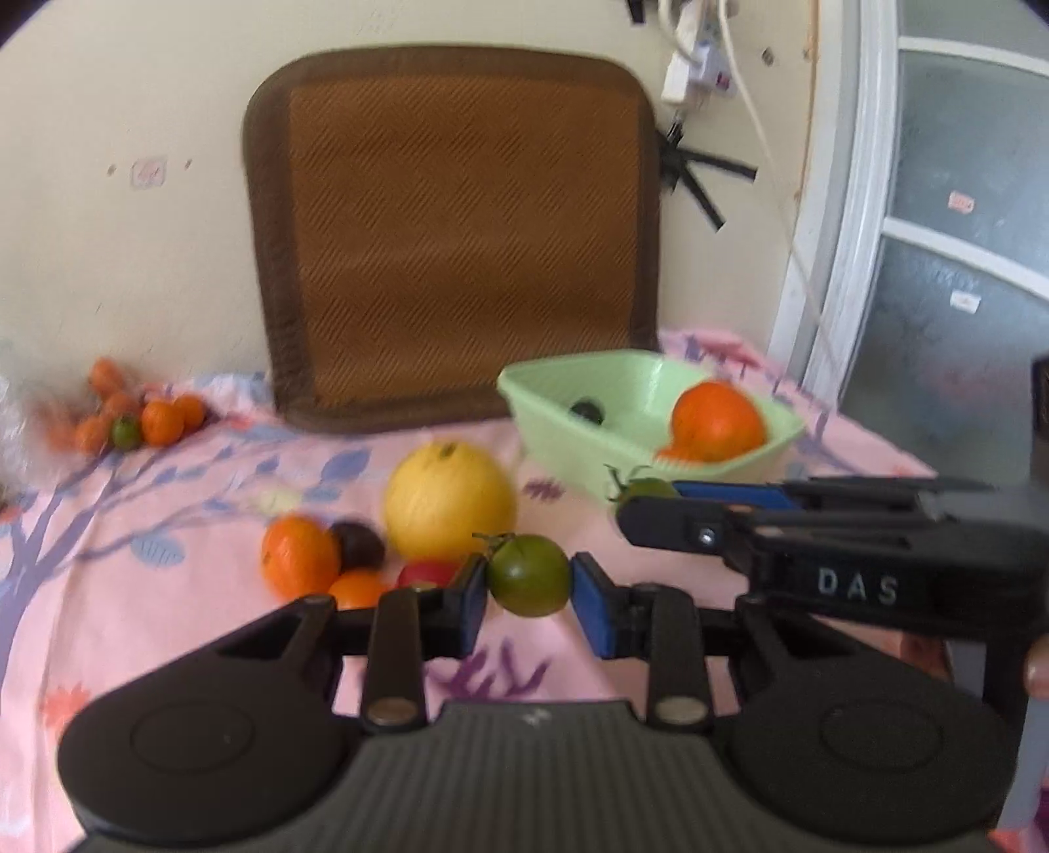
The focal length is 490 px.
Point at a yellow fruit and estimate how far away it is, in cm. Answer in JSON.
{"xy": [450, 493], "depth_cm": 20.6}
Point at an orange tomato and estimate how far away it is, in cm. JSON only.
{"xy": [162, 418], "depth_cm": 29.0}
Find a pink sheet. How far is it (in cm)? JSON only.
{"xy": [129, 567], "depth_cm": 18.2}
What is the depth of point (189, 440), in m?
0.31
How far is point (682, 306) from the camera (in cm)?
55.4
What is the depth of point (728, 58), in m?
0.31
